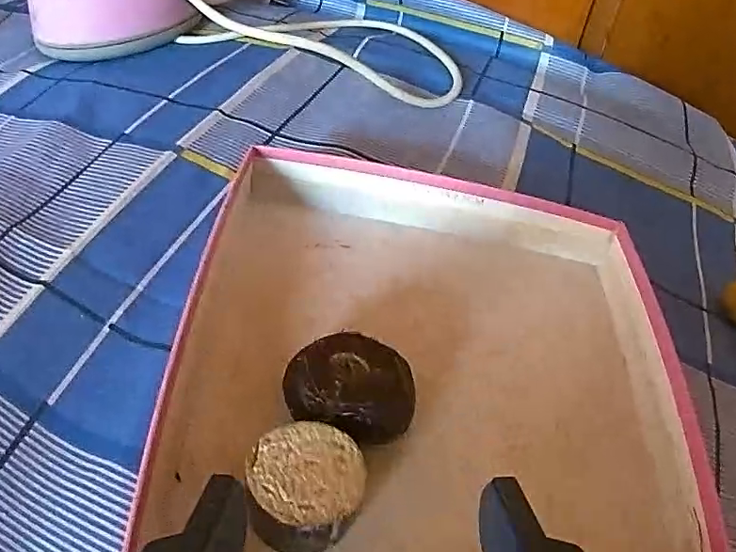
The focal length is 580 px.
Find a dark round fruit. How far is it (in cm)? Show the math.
Pixel: (352, 384)
Opposite edges: (290, 361), (414, 409)
Apparent size = sqrt((414 - 290)^2 + (409 - 361)^2) = 133 px
Physical size: about 4.3 cm
Depth = focal length * physical size / apparent size = 580 * 4.3 / 133 = 18.8 cm
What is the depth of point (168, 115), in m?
0.309
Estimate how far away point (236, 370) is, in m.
0.206
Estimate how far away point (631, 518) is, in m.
0.194
